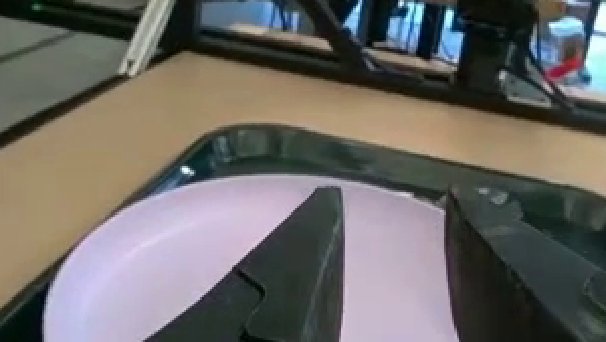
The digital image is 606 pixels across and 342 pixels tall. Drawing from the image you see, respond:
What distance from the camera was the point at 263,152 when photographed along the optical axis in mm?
559

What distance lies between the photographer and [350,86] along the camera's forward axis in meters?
0.764

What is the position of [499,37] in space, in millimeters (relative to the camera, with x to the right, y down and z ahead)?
(220, -149, 708)

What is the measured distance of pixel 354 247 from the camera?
1.395ft

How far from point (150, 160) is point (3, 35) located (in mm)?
3345

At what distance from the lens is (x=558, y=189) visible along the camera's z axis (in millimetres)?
513

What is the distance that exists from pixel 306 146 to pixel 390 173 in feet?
0.249

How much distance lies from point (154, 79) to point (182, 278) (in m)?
0.373

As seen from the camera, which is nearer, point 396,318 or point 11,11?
point 396,318

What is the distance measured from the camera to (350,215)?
440 millimetres

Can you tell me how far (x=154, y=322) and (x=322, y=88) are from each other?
1.472 feet

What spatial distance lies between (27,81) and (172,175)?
8.908ft

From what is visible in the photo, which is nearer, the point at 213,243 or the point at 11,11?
the point at 213,243

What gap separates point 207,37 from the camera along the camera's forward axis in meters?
0.828

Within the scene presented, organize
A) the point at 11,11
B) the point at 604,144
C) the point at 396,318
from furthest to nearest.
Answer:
the point at 11,11 → the point at 604,144 → the point at 396,318

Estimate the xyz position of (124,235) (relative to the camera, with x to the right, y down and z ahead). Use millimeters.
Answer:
(-100, 35, 382)

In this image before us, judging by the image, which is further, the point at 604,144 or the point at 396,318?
the point at 604,144

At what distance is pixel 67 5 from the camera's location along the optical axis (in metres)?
0.866

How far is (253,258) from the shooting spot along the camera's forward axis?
8.1cm

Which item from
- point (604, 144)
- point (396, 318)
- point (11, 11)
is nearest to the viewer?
point (396, 318)

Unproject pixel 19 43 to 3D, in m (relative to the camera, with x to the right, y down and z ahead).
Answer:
(-1.448, -0.659, 3.406)

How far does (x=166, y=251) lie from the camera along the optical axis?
1.294ft

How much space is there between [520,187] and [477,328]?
0.455 meters
